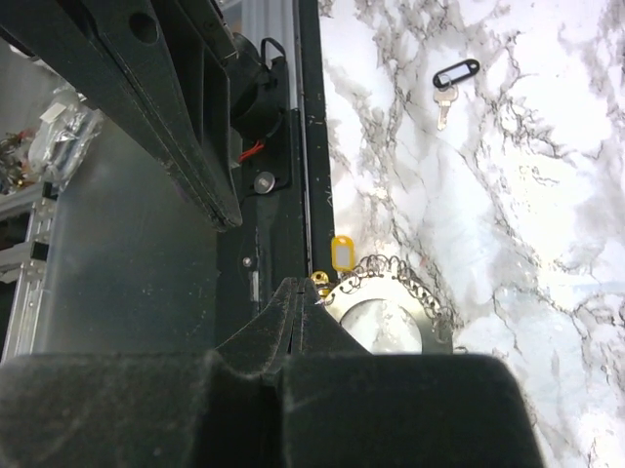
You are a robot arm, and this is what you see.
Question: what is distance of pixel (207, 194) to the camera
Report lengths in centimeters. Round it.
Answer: 16 centimeters

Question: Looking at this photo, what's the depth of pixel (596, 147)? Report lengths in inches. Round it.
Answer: 13 inches

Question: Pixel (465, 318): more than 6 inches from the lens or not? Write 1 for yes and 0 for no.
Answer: 1

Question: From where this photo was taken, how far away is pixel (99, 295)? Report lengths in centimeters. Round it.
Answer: 58 centimeters

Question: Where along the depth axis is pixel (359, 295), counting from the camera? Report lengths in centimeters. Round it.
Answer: 39 centimeters

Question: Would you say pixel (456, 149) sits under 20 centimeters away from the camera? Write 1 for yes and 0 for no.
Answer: 0

